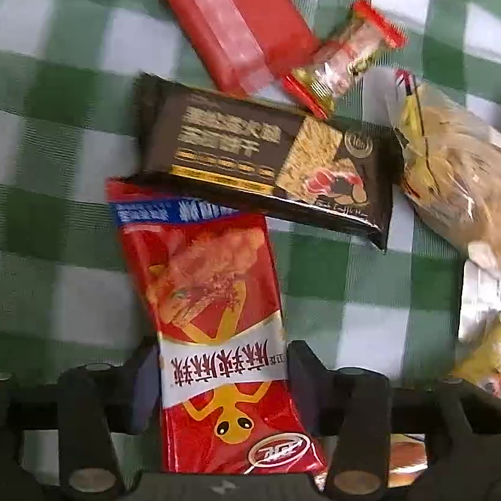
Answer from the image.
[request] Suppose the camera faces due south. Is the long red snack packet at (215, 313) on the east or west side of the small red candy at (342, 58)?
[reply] east
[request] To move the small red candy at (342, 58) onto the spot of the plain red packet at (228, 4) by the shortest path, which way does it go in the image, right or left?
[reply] left
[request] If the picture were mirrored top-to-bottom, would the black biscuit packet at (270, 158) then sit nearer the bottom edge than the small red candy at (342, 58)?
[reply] no
